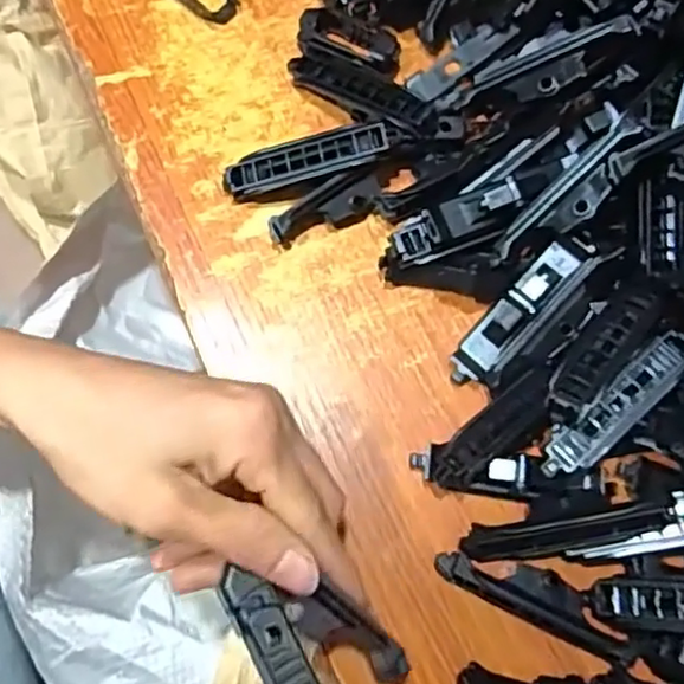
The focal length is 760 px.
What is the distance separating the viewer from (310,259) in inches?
13.65

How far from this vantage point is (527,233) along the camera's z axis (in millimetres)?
321

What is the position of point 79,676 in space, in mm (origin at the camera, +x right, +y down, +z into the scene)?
(-123, 155, 362)

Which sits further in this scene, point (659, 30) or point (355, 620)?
point (659, 30)

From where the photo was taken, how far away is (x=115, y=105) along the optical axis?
1.169 ft

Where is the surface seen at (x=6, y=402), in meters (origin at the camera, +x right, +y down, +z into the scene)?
(-0.109, 0.019, 0.245)

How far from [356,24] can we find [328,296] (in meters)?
0.141

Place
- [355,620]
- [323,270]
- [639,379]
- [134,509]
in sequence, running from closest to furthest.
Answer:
[134,509] < [355,620] < [639,379] < [323,270]

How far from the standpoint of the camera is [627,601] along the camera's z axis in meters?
0.310

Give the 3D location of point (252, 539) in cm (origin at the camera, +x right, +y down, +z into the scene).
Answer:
(-2.9, 6.2, 24.6)

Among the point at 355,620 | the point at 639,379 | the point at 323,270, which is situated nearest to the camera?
the point at 355,620

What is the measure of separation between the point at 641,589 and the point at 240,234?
0.224 m

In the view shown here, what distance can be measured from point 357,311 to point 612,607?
158 millimetres

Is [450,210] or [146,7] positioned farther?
[146,7]

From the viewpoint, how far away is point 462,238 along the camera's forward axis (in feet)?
1.057

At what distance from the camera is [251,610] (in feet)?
0.831

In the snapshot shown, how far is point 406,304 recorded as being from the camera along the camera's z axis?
0.344 metres

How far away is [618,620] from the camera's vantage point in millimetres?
305

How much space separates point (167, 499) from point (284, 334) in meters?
0.117

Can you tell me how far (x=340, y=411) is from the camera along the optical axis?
331 mm

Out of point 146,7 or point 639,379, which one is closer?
point 639,379

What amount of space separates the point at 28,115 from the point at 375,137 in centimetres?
58.0

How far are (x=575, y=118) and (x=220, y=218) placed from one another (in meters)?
0.167
